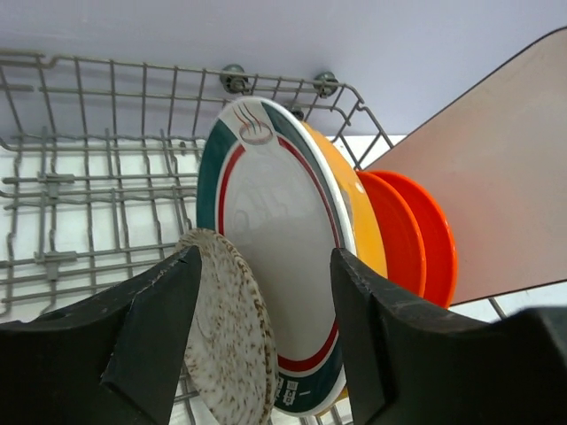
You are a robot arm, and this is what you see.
Quick one: depth of the spot at (x=125, y=132)? Report lengths in centimetres. Just the number. 38.5
Report the depth value at the spot at (x=257, y=391). Report lengths in centimetres. Just the number. 17.5
what depth is the spot at (x=109, y=44) at
Report lengths in centimetres. Just the number. 31.4
Between the spot at (x=137, y=354) and the spot at (x=499, y=31), which is at greater depth? spot at (x=499, y=31)
Of the spot at (x=355, y=46) and the spot at (x=61, y=161), which one is farther from the camera? spot at (x=355, y=46)
